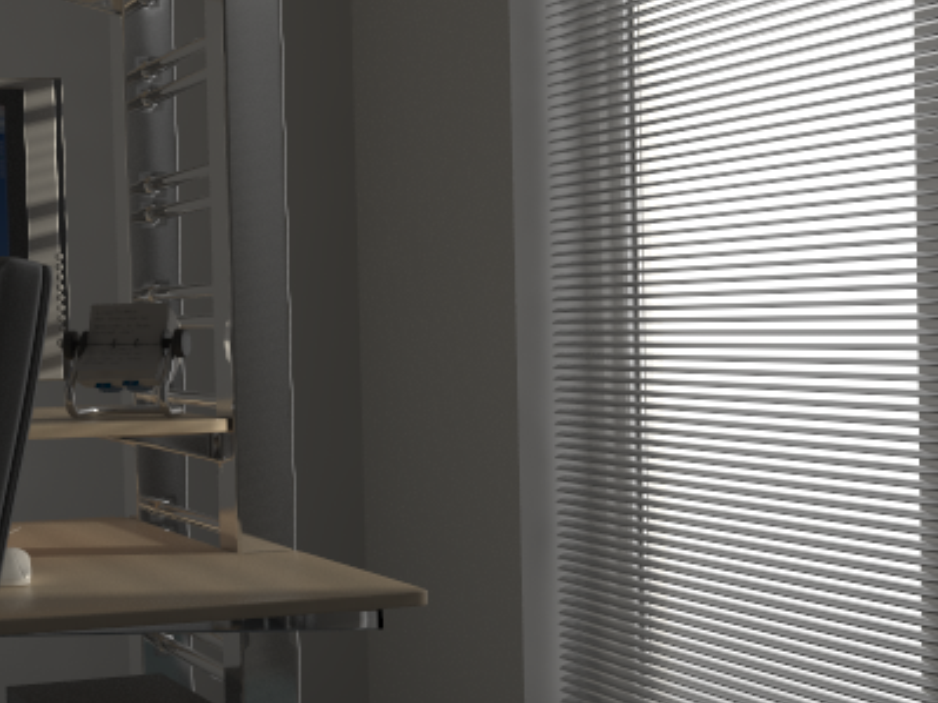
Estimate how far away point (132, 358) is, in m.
2.450
